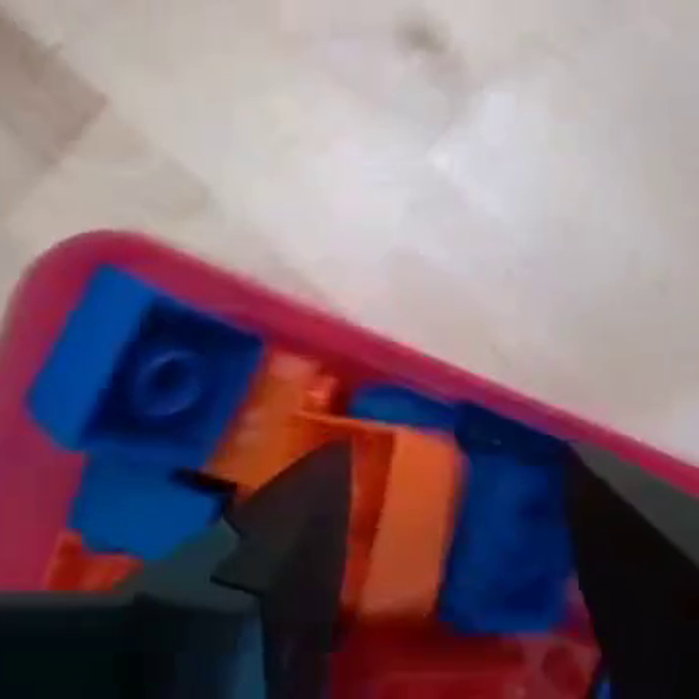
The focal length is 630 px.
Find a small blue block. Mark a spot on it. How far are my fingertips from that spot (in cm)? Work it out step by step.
Where the fingertips would meet: at (457, 459), depth ~ 10.9 cm
Small blue block: at (140, 389), depth ~ 11.5 cm
Forward = object depth - fingertip depth = 11.5 - 10.9 = 0.6 cm
Right of the fingertips ~ -5.7 cm
Down from the fingertips ~ -1.2 cm
Distance = sqrt(forward**2 + right**2 + down**2) = sqrt(0.6**2 + (-5.7)**2 + (-1.2)**2) = 5.9 cm
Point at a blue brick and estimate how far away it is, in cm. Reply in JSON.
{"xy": [515, 511], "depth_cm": 11.8}
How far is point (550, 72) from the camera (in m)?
0.17
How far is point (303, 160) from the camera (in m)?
0.18
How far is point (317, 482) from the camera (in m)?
0.09
